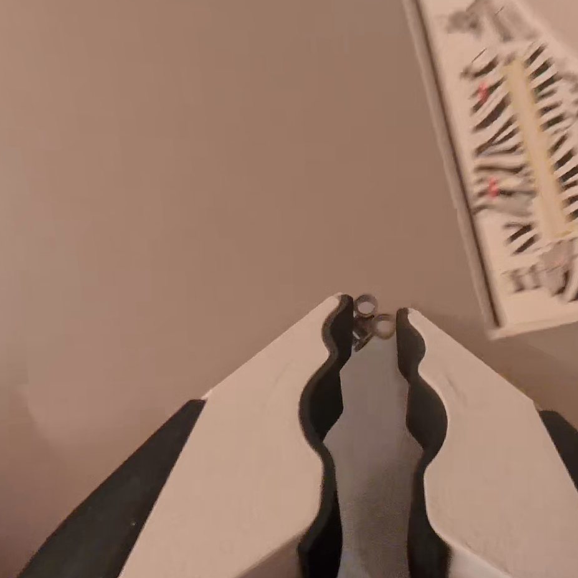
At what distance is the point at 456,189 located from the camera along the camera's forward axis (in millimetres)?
188

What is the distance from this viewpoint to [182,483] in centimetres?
8.0

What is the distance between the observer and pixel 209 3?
0.222 meters

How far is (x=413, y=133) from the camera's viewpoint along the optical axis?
19.7 centimetres

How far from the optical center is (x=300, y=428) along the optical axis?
0.290ft

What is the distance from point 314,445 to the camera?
84 mm

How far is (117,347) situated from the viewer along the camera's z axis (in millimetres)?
184

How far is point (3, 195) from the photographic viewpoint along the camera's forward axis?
20.5 centimetres

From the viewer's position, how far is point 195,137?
0.205m
